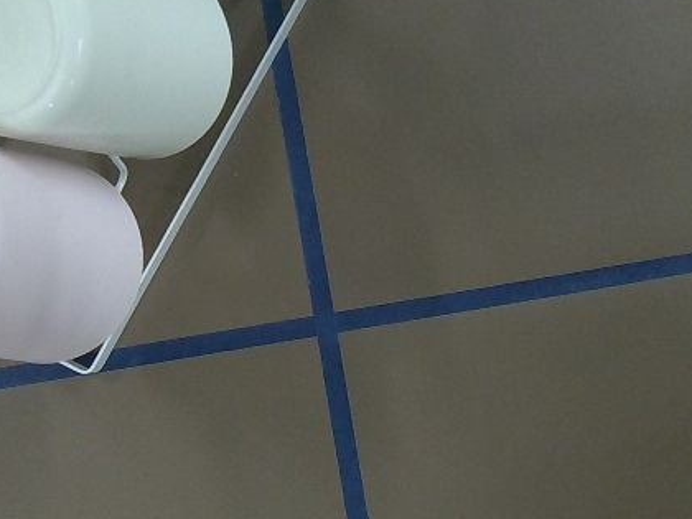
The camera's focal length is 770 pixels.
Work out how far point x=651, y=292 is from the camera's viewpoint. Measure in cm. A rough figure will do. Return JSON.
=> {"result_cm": 37}
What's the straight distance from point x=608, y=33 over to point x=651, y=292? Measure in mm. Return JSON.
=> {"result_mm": 130}
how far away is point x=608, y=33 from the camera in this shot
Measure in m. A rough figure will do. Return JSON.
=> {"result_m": 0.39}
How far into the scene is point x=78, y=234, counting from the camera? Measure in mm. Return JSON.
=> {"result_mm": 242}
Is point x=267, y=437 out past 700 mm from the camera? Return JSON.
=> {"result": false}
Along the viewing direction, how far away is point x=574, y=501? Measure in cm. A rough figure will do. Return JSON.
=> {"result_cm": 36}
